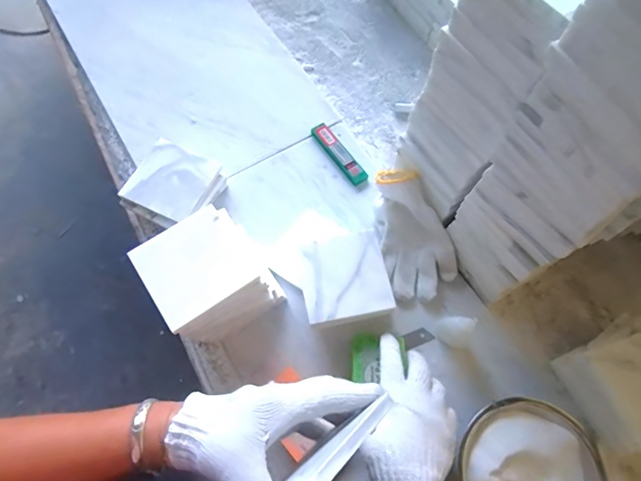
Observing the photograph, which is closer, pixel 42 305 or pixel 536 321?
pixel 536 321

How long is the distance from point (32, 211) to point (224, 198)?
1293mm

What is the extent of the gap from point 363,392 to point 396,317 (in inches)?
8.43

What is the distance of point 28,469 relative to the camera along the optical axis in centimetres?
30.8

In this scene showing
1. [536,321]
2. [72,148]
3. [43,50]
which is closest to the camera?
[536,321]

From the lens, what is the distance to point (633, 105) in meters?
0.24

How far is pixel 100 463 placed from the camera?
323 millimetres

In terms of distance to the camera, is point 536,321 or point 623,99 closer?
point 623,99

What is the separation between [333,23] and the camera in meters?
0.75

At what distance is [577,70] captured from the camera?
26.4cm

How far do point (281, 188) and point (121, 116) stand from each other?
11.40 inches

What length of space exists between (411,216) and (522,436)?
0.27m

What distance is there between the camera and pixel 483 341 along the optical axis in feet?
1.73

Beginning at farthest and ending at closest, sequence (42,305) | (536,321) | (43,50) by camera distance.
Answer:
(43,50) → (42,305) → (536,321)

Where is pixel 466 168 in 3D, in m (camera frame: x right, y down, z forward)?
(0.147, -0.073, 0.425)

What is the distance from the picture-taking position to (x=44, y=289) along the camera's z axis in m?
1.48

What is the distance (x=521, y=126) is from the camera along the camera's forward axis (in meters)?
0.33

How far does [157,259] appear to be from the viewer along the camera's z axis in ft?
1.46

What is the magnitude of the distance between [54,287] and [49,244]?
0.520 feet

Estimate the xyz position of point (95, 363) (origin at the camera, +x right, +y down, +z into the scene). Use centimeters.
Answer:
(-71.3, 39.0, 133.6)

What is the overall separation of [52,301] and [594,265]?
5.249 ft

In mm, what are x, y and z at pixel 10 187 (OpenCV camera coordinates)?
(-1171, -201, 1594)

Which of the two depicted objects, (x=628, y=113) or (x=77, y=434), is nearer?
(x=628, y=113)
